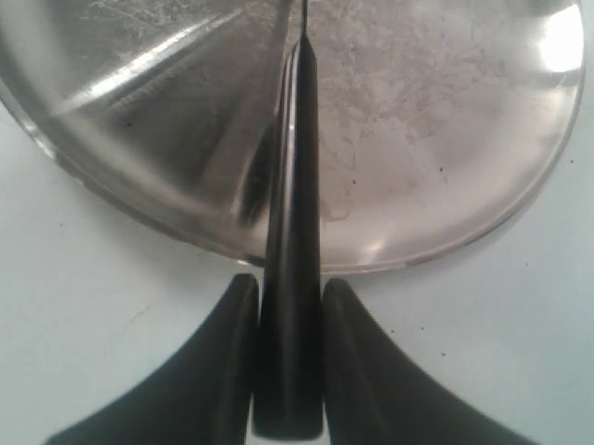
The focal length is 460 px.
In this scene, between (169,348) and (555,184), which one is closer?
(169,348)

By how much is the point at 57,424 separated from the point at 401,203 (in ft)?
0.446

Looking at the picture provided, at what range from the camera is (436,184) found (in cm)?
18.8

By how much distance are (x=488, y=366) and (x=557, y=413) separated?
1.25 inches

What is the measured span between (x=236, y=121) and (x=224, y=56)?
26 mm

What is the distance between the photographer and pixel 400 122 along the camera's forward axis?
19.1cm

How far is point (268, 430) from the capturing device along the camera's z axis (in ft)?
0.343

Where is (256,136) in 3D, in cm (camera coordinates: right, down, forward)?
(-1.5, -3.2, 17.0)

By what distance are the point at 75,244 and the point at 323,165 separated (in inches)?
3.57

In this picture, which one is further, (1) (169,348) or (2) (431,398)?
(1) (169,348)

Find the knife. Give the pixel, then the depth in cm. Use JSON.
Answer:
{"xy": [296, 165], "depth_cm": 13.5}

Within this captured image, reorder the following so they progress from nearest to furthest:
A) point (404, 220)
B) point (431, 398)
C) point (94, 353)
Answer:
point (431, 398)
point (94, 353)
point (404, 220)

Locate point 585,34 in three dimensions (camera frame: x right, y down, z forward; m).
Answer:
(0.148, -0.097, 0.234)

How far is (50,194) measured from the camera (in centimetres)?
15.1

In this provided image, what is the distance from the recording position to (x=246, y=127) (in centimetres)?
17.0

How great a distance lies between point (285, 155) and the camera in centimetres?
13.7

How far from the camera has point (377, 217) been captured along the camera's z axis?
0.178 m

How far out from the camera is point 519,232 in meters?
0.196
